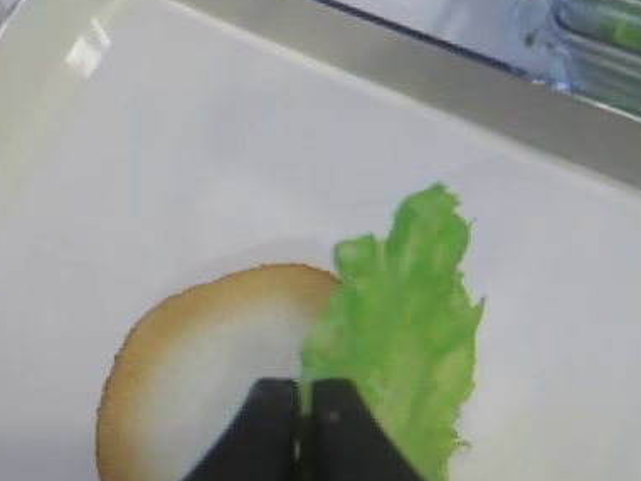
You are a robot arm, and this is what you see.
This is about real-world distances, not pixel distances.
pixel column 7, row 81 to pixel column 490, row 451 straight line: 20.8 cm
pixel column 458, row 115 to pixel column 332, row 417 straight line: 17.6 cm
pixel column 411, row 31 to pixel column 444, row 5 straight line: 3.5 cm
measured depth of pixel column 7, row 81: 29.5 cm
